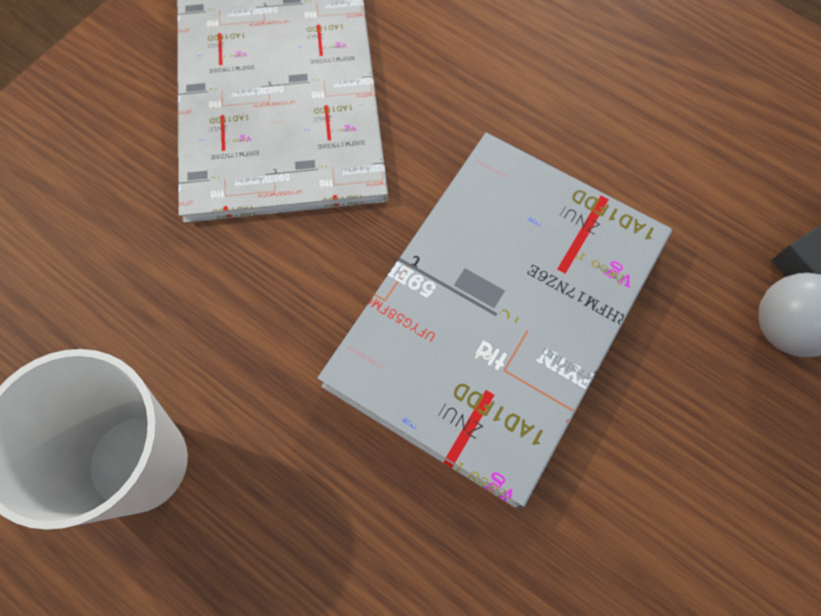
Question: Can you tell if the spot at (382, 135) is closer to the camera than the book near (497, 318)?
Answer: no

Question: Need the farther of the spot at (487, 413) and the spot at (216, 151) from the camera.
Answer: the spot at (216, 151)

Question: Tell me if the cup near (83, 443) is nearer to the camera than 20cm.
Answer: no

Question: Compared to the spot at (382, 399), how much farther from the lens is the spot at (200, 148)? In cm, please. Round it.
Answer: 6cm

Question: The spot at (503, 81) and the spot at (362, 317): which is further from the camera?
Answer: the spot at (503, 81)

